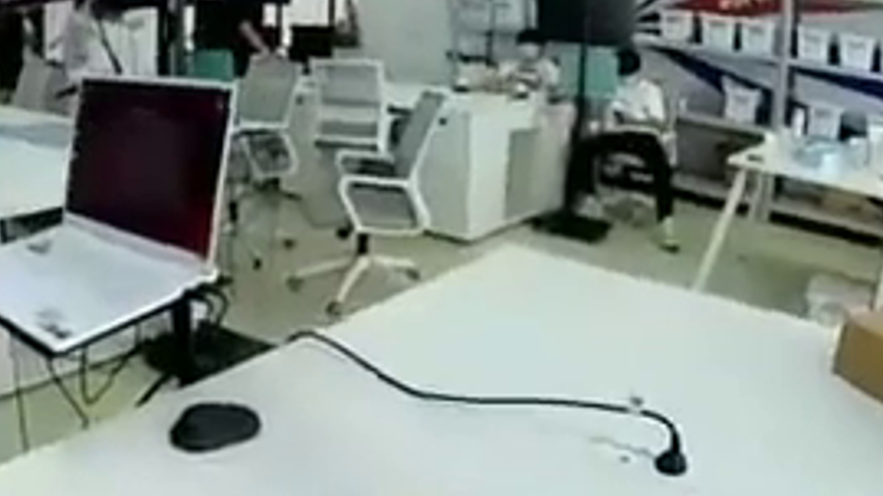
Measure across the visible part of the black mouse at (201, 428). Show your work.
True span ≈ 9.4 cm
Endpoints: (172, 428), (257, 428)
Span in pixels = 257 − 172 = 85 px
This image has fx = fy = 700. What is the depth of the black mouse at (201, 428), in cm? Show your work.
Depth = focal length × true span ÷ span in pixels = 700 × 9.4 ÷ 85 = 77.4 cm
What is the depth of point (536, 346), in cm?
97.9
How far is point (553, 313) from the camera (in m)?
1.10
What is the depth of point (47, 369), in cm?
234.2
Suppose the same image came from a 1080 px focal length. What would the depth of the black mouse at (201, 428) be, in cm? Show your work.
Depth = focal length × true span ÷ span in pixels = 1080 × 9.4 ÷ 85 = 119.4 cm
